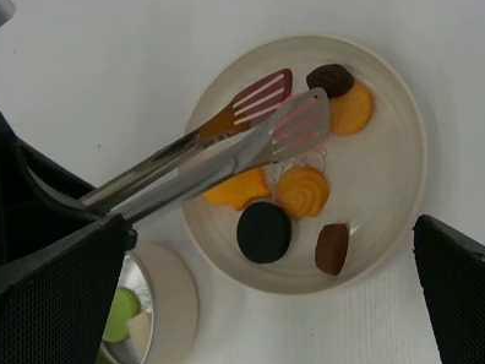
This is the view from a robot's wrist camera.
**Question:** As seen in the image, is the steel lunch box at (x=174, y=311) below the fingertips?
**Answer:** Yes.

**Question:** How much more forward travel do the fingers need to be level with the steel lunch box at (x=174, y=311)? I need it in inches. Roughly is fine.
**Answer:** About 2 inches, forward only.

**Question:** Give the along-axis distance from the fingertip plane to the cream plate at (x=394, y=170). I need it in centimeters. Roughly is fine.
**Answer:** It's 13 centimeters.

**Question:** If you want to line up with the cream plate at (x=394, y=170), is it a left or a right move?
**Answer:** Right!

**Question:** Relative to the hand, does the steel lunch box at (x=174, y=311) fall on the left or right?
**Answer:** For the steel lunch box at (x=174, y=311), it's left.

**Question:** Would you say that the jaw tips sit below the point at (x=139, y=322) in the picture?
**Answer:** No.

